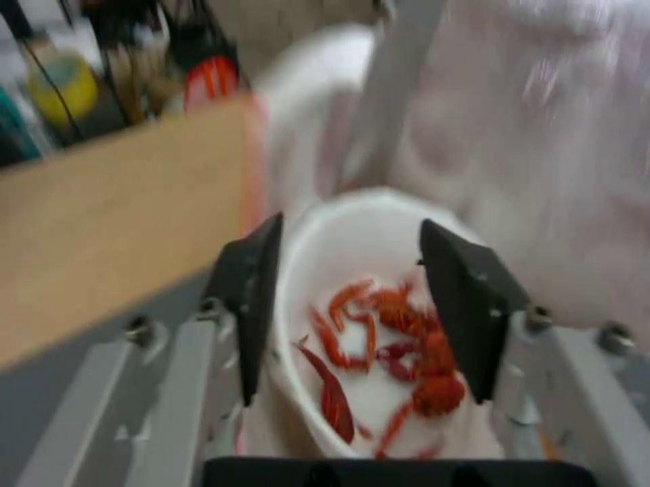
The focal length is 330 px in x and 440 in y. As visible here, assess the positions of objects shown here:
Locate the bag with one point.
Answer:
(542, 134)

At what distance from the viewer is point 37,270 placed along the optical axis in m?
0.427

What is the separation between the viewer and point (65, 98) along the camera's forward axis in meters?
0.668

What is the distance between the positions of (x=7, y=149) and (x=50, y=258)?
0.272m

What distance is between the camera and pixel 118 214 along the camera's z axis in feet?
1.571

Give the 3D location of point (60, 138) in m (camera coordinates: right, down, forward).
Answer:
(-0.559, -0.174, 0.687)

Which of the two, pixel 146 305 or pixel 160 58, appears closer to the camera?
pixel 146 305

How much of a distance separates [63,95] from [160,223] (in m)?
0.411

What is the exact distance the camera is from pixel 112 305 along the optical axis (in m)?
0.413

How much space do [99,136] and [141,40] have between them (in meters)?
0.903

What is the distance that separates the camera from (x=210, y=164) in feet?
1.773

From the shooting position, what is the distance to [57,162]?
516 mm

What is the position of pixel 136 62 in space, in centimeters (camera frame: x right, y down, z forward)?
(-76.8, -57.0, 132.7)

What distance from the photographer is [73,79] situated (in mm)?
681

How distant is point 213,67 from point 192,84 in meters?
0.114

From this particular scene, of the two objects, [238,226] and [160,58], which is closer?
[238,226]

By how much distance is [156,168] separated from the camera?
52.8 cm

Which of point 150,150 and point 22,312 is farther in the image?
point 150,150
